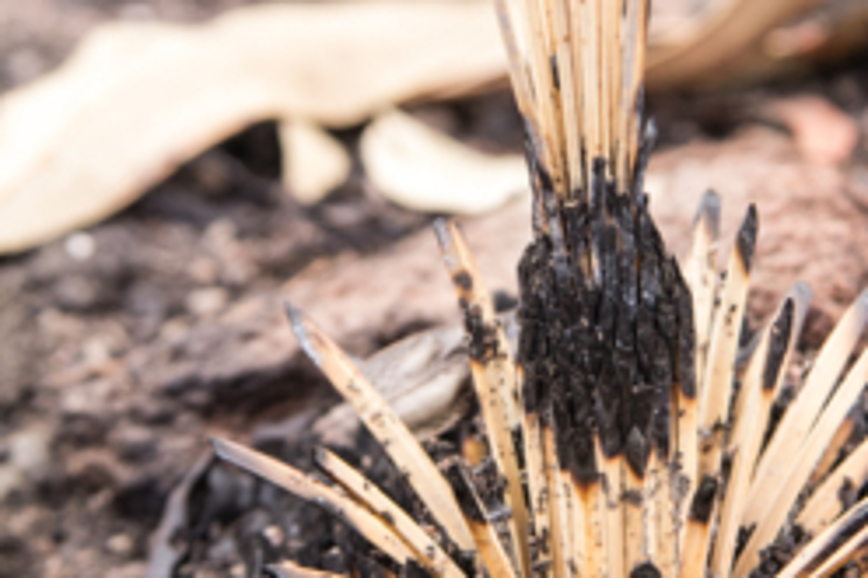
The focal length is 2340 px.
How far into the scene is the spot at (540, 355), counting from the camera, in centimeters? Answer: Roughly 31.4 cm.
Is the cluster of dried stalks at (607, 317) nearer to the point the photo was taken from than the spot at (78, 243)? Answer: Yes.
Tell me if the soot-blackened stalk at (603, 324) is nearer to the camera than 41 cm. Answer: Yes.
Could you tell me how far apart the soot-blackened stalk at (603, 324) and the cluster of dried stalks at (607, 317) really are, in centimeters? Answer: The distance is about 0.1 cm.
